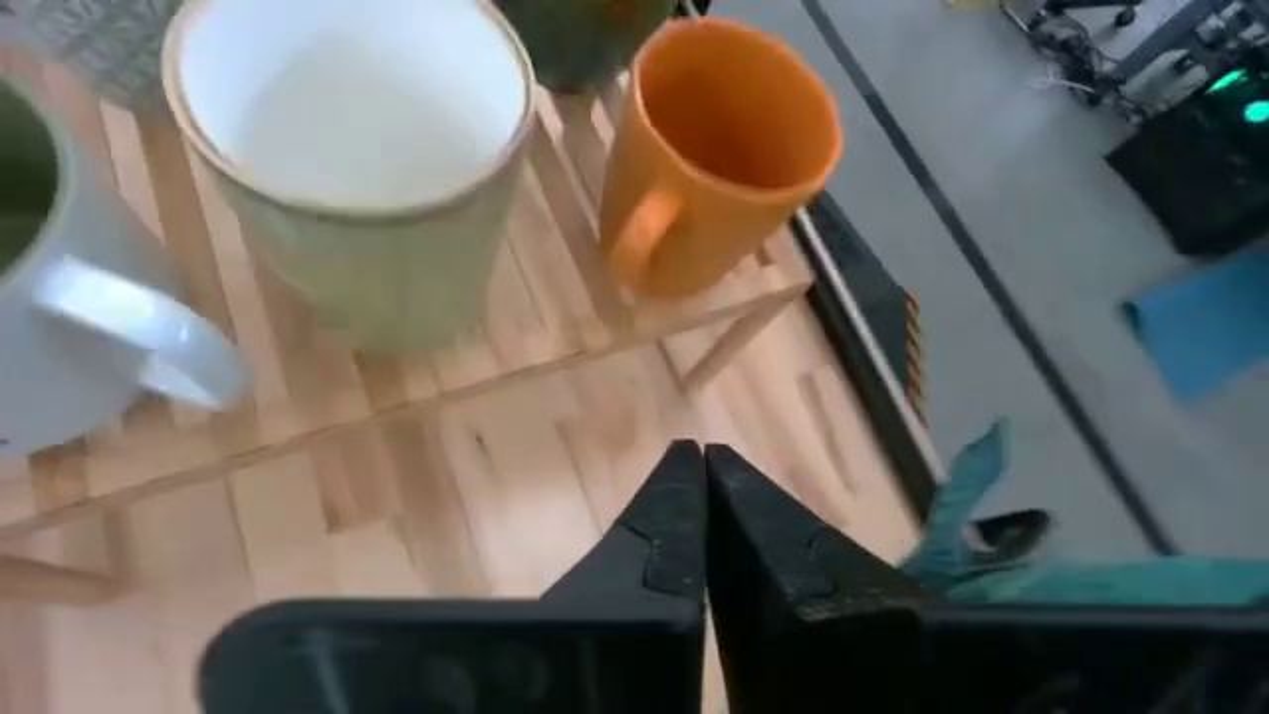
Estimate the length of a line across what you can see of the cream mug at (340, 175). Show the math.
Actual size ≈ 7.8 cm
Opposite edges: (213, 175), (518, 175)
Apparent size = 518 - 213 = 305 px
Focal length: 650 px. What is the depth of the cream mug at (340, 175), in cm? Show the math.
Distance = focal length × actual size / apparent size = 650 × 7.8 / 305 = 16.6 cm
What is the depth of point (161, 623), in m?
0.361
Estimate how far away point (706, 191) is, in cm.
23.8
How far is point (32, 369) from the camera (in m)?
0.189
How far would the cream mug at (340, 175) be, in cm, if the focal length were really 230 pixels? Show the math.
Distance = focal length × actual size / apparent size = 230 × 7.8 / 305 = 5.9 cm
